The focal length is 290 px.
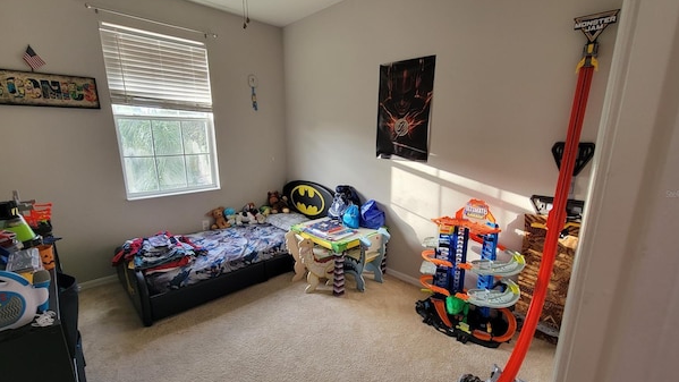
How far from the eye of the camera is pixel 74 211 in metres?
2.46

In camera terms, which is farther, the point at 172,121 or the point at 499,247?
the point at 172,121

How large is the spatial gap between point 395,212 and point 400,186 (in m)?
0.26

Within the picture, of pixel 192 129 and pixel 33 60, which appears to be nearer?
pixel 33 60

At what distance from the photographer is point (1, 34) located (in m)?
2.05

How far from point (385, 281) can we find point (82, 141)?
9.59ft

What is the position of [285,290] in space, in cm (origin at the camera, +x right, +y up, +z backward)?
(-48, -89, -254)

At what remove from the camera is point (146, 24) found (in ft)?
8.52

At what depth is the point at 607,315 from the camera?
38 centimetres

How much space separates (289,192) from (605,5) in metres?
3.16

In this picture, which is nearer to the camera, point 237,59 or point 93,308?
point 93,308

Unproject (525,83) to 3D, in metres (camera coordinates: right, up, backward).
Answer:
(1.21, 0.70, -1.87)

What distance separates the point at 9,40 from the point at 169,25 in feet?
3.63

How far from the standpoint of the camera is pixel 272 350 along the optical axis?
72.4 inches

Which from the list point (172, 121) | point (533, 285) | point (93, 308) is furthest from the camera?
point (172, 121)

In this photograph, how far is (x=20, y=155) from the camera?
221 centimetres

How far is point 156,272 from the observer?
7.04 ft

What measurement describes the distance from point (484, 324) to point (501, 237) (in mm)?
629

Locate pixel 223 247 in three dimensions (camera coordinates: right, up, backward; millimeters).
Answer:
(-1067, -525, -2640)

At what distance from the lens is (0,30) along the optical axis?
204 centimetres

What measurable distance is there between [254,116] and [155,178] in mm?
1246

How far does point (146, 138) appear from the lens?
9.12ft

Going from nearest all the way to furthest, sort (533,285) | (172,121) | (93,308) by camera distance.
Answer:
(533,285), (93,308), (172,121)
